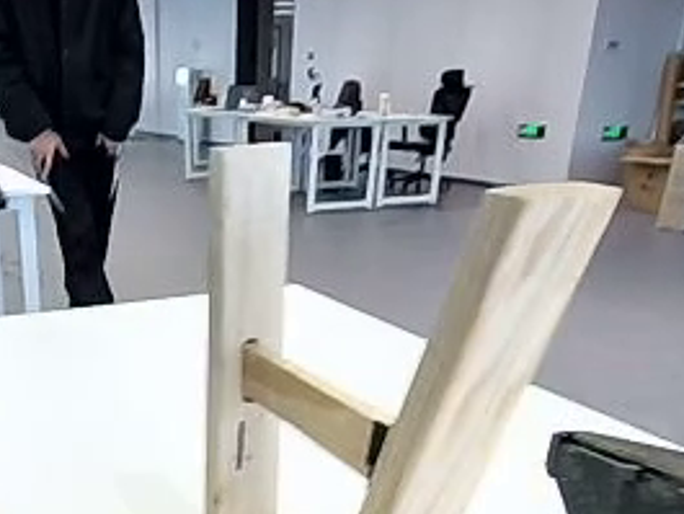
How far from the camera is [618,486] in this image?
89mm

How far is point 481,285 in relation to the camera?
0.240 meters

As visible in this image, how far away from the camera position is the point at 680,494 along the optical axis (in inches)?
3.10

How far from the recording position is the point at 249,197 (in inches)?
13.29
